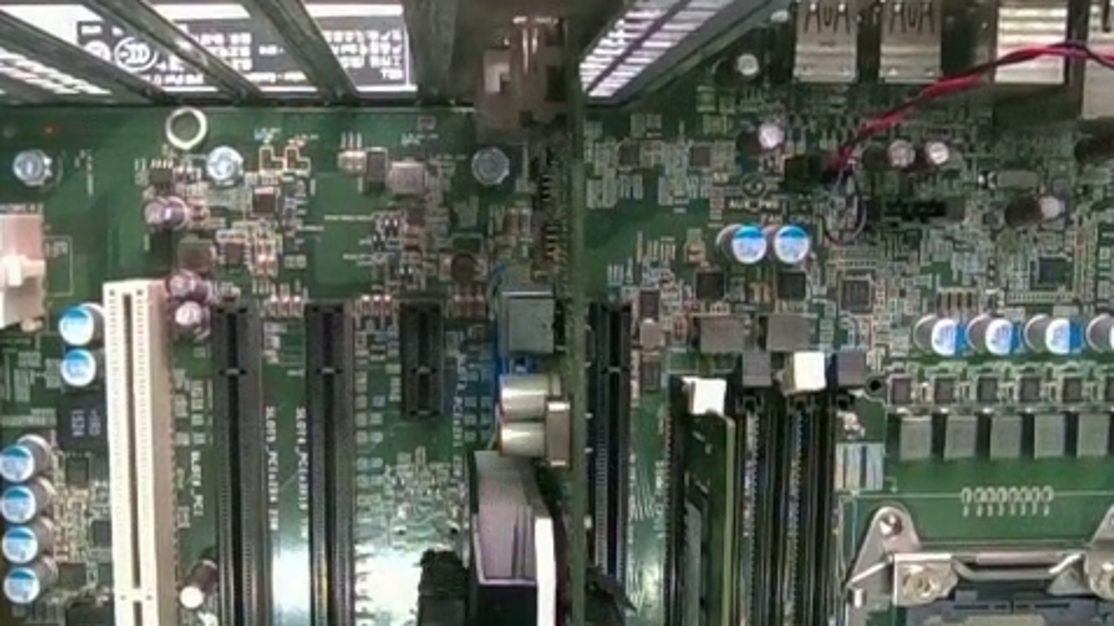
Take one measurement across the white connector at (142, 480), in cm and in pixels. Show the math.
True size ≈ 1.3 cm
Endpoints: (111, 482), (172, 480)
Apparent size = √((172 - 111)² + (482 - 480)²) = 61 px
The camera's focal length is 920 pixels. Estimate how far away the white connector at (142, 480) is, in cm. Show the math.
Distance = focal length × true size / apparent size = 920 × 1.3 / 61 = 19.6 cm
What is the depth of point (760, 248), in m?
0.198
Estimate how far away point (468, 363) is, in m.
0.207
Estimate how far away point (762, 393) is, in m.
0.199
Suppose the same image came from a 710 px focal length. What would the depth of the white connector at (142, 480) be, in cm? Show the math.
Distance = focal length × true size / apparent size = 710 × 1.3 / 61 = 15.1 cm
